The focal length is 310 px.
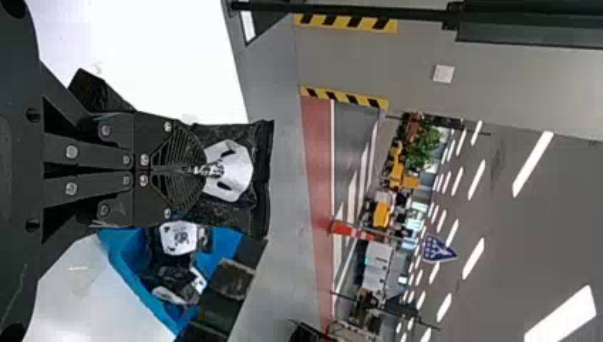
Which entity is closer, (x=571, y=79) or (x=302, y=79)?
(x=571, y=79)

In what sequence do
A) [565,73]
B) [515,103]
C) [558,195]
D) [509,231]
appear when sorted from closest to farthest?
1. [565,73]
2. [515,103]
3. [558,195]
4. [509,231]

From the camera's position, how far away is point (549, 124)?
2131 millimetres

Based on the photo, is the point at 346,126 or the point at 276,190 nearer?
the point at 276,190

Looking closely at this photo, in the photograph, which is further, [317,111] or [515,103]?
[317,111]

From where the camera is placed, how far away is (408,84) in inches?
92.91

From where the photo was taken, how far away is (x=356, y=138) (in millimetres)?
5655

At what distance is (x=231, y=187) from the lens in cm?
32.4

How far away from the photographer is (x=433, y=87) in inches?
90.34

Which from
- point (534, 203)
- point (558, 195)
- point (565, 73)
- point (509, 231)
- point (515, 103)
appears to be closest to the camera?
point (565, 73)

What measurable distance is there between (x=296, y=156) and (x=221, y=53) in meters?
2.63

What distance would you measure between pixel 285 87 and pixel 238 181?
234.0 centimetres

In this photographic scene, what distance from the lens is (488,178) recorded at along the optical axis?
20.105ft

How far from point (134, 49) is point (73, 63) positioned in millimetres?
83

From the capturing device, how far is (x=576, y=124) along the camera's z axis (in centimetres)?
206.0

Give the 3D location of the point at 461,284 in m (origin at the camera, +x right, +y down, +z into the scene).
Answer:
(3.183, 2.282, 6.093)

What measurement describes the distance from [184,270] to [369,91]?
2318mm

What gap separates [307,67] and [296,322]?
384.0cm

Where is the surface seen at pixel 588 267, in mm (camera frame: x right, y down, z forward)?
(2516, 856, 2685)

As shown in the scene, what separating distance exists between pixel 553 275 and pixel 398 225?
23.426ft

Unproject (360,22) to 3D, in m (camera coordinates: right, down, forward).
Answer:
(0.423, -1.064, 2.207)

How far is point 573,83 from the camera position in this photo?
1.92 m

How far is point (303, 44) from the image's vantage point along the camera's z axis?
2.50 m
